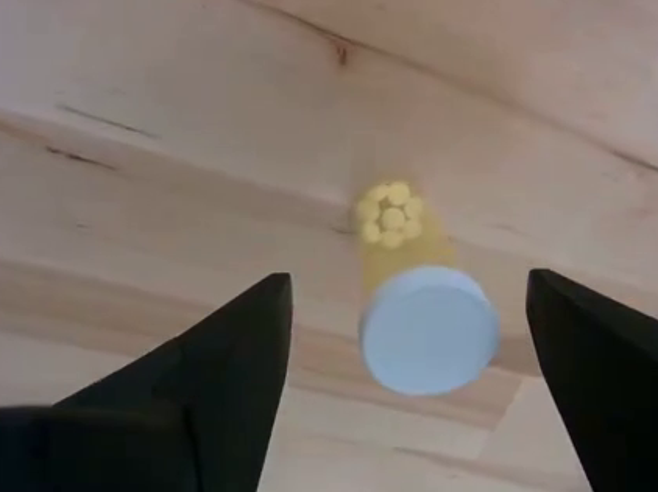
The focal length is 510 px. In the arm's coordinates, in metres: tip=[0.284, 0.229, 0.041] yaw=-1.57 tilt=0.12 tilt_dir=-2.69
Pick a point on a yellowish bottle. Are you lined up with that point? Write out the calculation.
Yellowish bottle: at (423, 337)
Spot straight below the gripper: (421, 295)
Error right in the picture: about -0.003 m
Error up in the picture: about 0.003 m
Picture right, in the arm's axes = (cos(yaw), sin(yaw)) = (cos(-1.57), sin(-1.57)) = (0.001, -1.000)
Picture up, in the arm's axes = (-sin(yaw), cos(yaw)) = (1.000, 0.001)
Move = error right * picture right + error up * picture up = -0.003 * (0.001, -1.000) + 0.003 * (1.000, 0.001) = (0.003, 0.003) m
Target = tip + move = (0.284, 0.229) + (0.003, 0.003) = (0.287, 0.232) m
Distance to move = sqrt(0.003^2 + 0.003^2) = 0.004 m
Lined up (within 0.02 m)? 0.004 < 0.02, so yes
